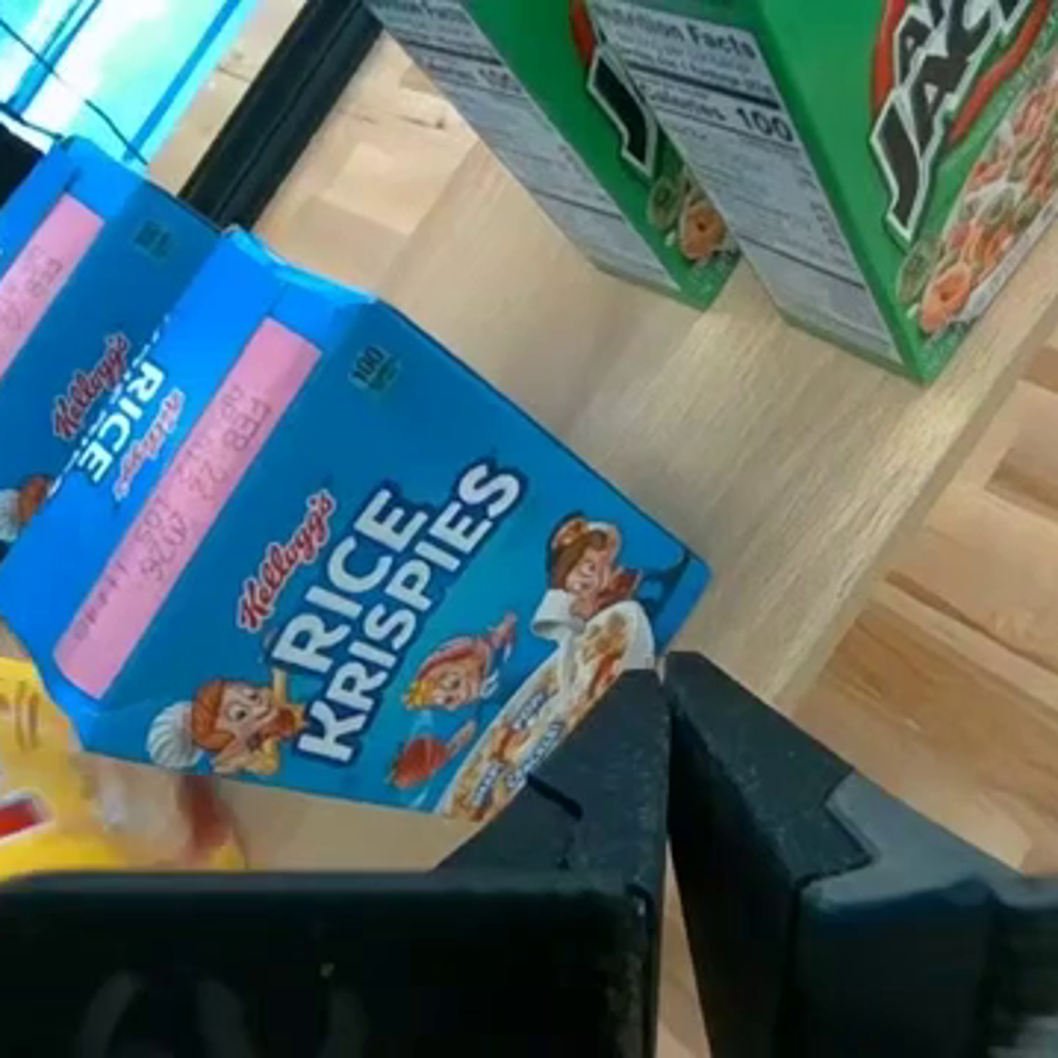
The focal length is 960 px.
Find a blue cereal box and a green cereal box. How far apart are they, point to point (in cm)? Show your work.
Blue cereal box: at (331, 587), depth: about 14.3 cm
Green cereal box: at (888, 125), depth: about 15.2 cm
Difference in the image plane: about 11.4 cm
Depth difference = 15.2 - 14.3 = 0.9 cm
Straight-line distance = sqrt(difference in the image plane^2 + depth difference^2) = sqrt(11.4^2 + 0.9^2) = 11.4 cm
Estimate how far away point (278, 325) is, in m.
0.127
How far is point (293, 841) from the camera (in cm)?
25.8
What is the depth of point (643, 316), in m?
0.259
